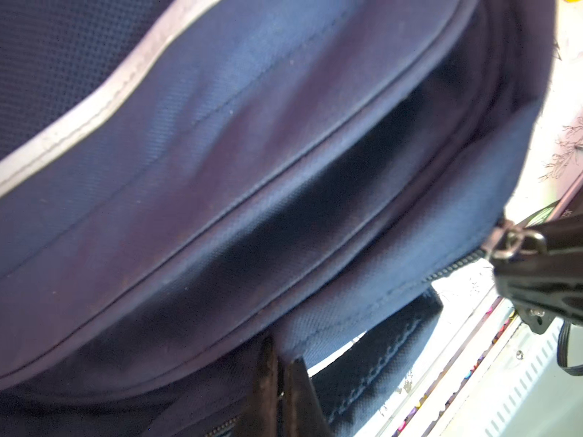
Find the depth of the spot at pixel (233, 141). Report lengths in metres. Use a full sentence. The range from the camera to the spot at pixel (233, 141) is 0.067 metres.
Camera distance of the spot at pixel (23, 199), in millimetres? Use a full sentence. Measured from the camera, the spot at pixel (23, 199) is 68 millimetres away.
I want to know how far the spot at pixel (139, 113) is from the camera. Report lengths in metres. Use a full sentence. In camera coordinates, the spot at pixel (139, 113) has a depth of 0.067 metres.
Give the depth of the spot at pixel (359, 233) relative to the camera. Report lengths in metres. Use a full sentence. Relative to the camera, the spot at pixel (359, 233) sits at a depth of 0.078 metres.
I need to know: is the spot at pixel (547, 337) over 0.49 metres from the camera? No.
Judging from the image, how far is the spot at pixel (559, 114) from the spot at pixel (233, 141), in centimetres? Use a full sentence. The straight-line distance between the spot at pixel (559, 114) and the spot at pixel (233, 141) is 40.2 centimetres.
